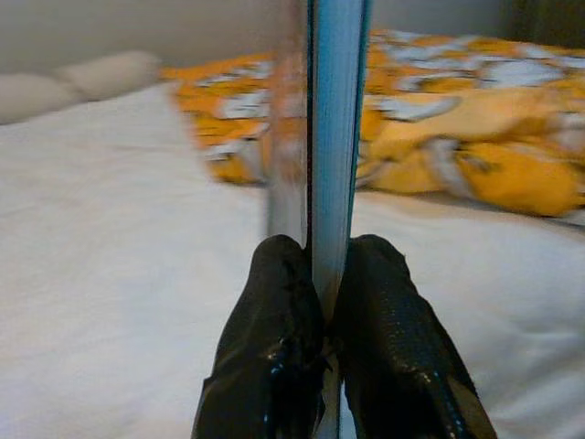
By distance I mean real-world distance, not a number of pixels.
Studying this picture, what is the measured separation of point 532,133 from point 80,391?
591 millimetres

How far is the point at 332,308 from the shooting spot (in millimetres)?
80

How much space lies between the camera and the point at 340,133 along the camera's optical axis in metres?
0.067

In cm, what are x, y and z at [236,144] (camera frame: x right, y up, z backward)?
(-9.8, 12.8, -66.6)

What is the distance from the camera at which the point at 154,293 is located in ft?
1.345

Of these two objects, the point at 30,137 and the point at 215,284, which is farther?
the point at 30,137

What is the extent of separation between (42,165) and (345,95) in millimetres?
905

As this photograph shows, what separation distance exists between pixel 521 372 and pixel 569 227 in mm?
173

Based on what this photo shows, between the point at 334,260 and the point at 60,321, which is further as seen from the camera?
the point at 60,321

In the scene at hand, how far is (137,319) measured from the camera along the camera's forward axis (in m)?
0.383

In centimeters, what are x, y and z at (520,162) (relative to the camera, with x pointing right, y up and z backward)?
(26.3, 6.1, -42.3)

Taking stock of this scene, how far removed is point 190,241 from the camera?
18.74 inches

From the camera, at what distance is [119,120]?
922 mm

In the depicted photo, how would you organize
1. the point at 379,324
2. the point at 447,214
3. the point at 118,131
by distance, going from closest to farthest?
the point at 379,324 → the point at 447,214 → the point at 118,131

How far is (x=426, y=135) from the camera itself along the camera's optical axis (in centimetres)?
45.5

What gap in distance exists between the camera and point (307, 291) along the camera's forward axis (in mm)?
72

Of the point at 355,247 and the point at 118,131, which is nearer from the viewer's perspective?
the point at 355,247

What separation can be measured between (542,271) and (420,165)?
0.174 metres

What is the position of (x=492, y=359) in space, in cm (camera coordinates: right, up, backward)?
(19.2, -13.8, -35.2)

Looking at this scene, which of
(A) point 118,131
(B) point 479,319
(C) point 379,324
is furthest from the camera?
(A) point 118,131

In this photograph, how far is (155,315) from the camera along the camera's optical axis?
38.4 centimetres

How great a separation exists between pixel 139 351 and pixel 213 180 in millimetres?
309

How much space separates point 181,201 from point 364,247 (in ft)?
1.694
